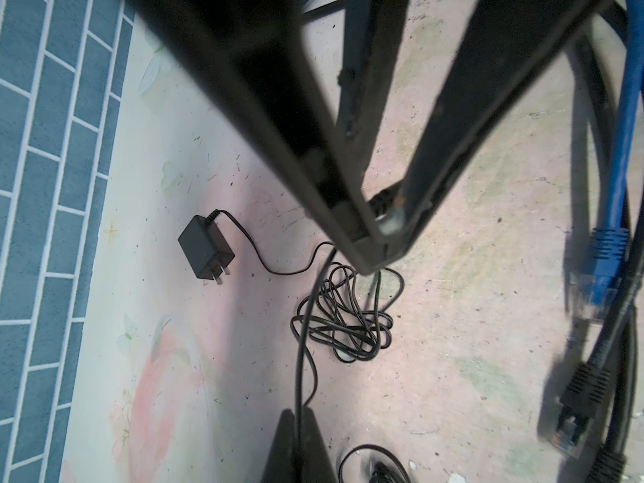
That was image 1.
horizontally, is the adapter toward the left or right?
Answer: left
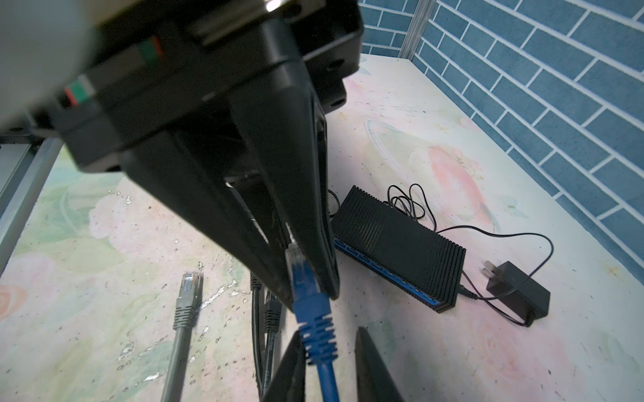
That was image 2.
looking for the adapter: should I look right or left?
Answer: right
